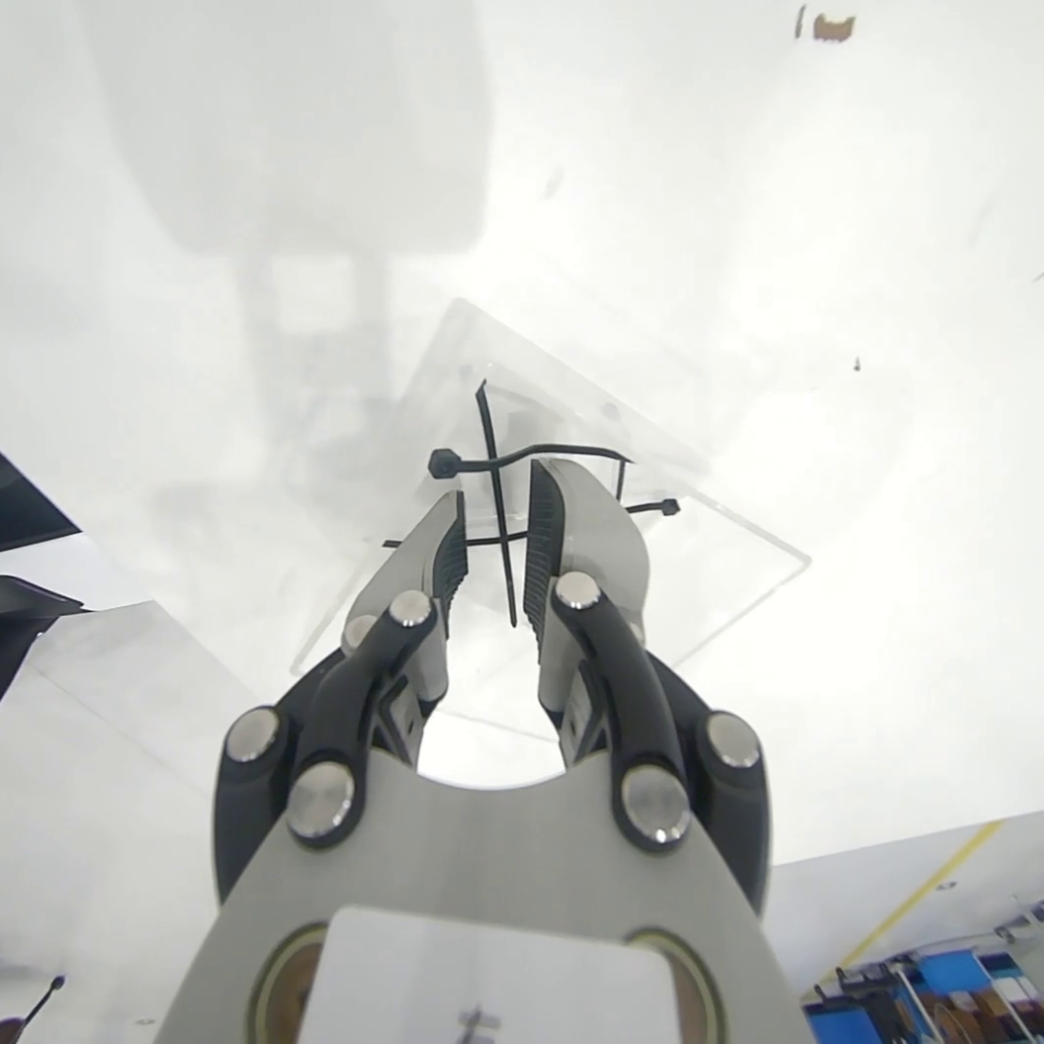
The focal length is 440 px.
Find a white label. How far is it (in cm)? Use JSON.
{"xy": [392, 977], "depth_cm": 4.4}
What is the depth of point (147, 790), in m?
1.422
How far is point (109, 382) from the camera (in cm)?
11.0
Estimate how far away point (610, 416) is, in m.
0.127
